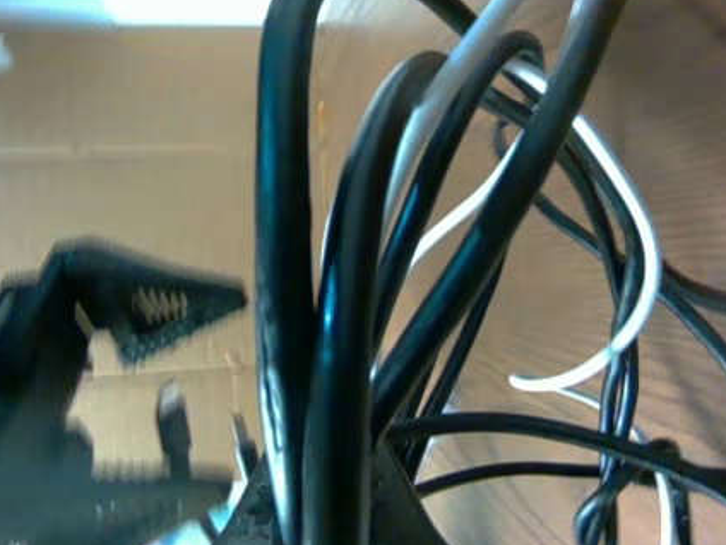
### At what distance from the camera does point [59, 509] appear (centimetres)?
16 centimetres.

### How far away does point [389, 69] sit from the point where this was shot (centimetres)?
60 centimetres.

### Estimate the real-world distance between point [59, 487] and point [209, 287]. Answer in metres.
0.11 metres.

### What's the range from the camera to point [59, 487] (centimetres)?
16 centimetres.

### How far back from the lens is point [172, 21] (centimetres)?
93 centimetres.

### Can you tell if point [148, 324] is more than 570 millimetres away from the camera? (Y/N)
N.

